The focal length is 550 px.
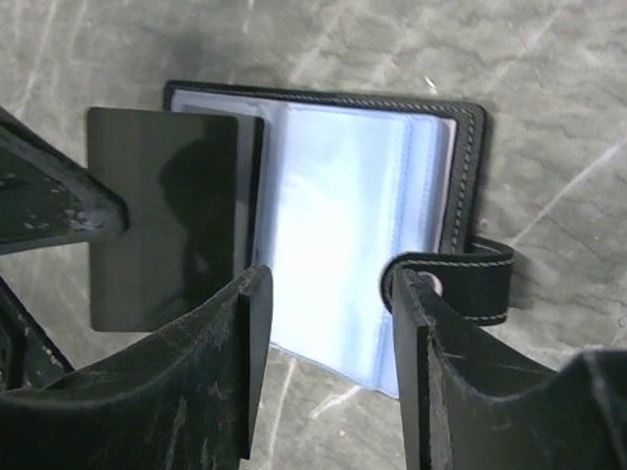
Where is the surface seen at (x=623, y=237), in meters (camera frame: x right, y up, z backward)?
(0.085, -0.001, -0.146)

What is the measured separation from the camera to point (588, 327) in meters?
0.15

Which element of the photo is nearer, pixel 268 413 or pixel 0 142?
pixel 0 142

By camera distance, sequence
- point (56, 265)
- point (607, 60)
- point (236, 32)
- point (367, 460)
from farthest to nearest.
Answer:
point (56, 265), point (236, 32), point (367, 460), point (607, 60)

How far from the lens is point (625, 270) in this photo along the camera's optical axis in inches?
5.77

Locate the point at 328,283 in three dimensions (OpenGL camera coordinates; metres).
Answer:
(0.006, -0.017, -0.203)

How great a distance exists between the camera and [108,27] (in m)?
0.30

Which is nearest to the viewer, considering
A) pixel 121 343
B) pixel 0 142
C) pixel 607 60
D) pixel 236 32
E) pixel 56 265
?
pixel 607 60

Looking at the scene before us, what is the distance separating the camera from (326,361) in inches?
8.18

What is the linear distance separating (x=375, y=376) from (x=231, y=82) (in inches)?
5.43

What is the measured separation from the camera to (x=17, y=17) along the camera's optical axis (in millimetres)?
369

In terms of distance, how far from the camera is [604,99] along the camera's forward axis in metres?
0.14

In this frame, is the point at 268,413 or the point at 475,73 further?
the point at 268,413

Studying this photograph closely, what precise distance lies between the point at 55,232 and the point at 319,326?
3.93 inches

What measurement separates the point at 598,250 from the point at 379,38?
0.10 meters

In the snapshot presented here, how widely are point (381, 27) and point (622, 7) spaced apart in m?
0.08

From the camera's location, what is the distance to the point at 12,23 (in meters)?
0.38

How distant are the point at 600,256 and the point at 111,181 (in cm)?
16.8

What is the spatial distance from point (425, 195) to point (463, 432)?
0.403 feet

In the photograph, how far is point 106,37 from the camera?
30.2 cm

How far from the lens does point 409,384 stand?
0.10 meters

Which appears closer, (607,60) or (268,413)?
(607,60)

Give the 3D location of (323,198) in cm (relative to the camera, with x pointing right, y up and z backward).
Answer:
(0.4, 1.3, -20.0)
